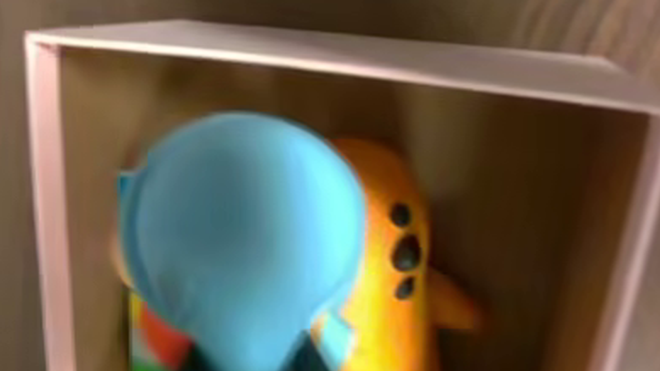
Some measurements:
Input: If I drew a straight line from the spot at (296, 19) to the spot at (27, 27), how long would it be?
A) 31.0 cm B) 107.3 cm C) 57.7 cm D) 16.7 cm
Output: D
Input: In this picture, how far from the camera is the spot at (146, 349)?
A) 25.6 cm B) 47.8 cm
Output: A
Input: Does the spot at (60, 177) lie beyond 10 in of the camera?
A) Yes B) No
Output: B
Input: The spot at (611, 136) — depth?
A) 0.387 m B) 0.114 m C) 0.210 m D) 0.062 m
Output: C
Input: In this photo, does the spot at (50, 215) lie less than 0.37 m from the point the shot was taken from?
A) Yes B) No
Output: A
